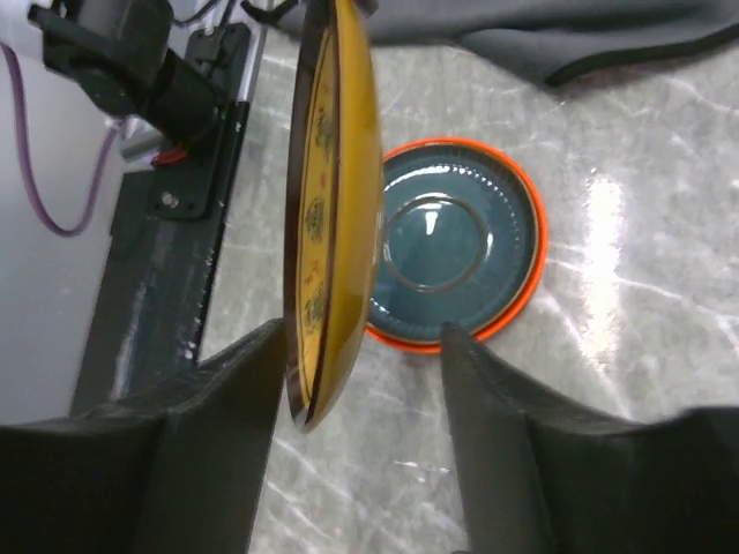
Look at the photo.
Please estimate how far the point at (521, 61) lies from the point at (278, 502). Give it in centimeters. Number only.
35.6
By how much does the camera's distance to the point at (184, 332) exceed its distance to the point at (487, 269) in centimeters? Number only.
8.0
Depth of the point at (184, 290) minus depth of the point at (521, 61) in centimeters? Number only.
6.8
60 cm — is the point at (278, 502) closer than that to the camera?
yes
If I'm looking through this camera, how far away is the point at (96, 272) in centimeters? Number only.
42.7
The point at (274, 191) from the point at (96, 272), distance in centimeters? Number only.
19.7
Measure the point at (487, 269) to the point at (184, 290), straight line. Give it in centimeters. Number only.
25.5
